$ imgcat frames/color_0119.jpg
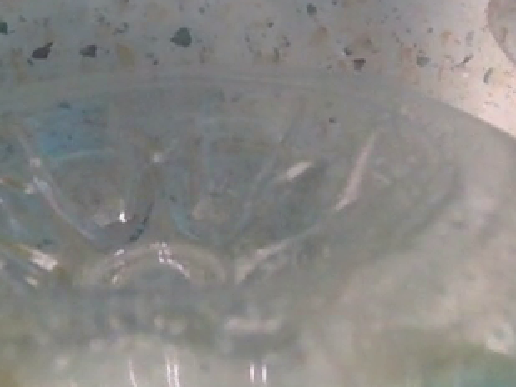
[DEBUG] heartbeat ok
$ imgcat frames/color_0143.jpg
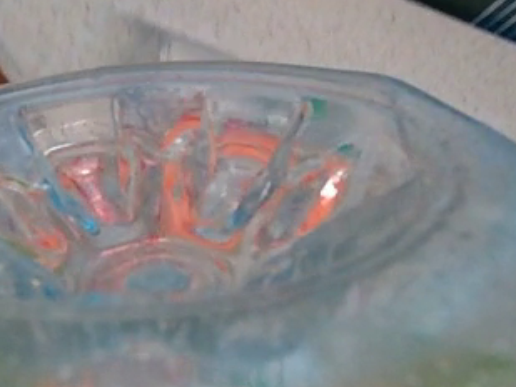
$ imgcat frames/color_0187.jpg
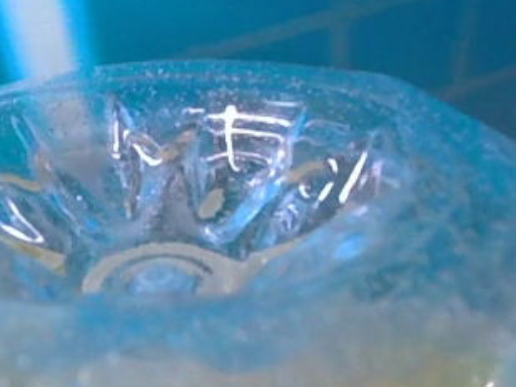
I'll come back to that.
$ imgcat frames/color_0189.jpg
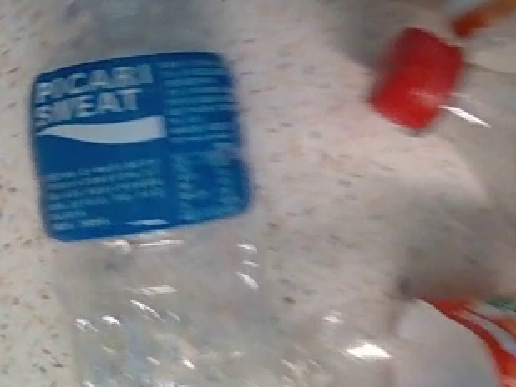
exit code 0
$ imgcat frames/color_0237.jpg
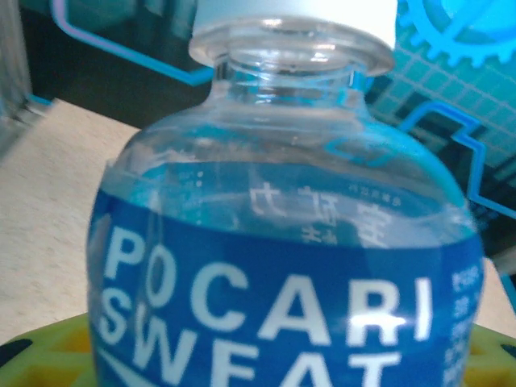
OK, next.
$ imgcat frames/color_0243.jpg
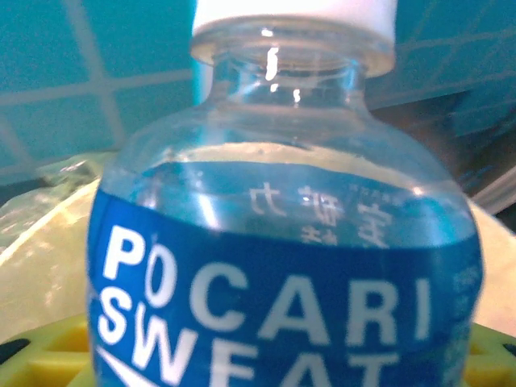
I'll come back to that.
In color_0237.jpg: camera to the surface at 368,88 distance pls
Somewhere near 20.2 inches.
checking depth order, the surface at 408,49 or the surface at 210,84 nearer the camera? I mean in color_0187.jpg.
The surface at 210,84.
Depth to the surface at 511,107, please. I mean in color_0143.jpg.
I'd estimate 27.3 inches.
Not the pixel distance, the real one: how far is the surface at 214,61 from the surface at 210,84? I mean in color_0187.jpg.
Just about 0.2 inches.
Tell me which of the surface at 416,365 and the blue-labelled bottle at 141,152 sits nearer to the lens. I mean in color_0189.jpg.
the blue-labelled bottle at 141,152
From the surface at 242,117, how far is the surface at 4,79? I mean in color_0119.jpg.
Somewhere around 1.3 inches.
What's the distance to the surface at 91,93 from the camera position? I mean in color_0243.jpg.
I'd say 4.5 inches.
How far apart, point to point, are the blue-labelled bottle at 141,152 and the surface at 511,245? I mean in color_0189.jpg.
Roughly 5.9 inches.
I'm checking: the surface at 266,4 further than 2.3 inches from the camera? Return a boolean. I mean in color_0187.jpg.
true
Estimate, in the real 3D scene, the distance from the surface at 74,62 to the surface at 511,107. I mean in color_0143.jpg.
Just about 18.3 inches.
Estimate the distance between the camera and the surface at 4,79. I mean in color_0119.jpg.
The surface at 4,79 sits about 3.1 inches away.
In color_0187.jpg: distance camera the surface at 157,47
Close to 5.1 inches.
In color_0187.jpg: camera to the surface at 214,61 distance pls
It's 5.4 inches away.
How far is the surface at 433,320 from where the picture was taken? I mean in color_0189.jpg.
I'd say 8.4 inches.
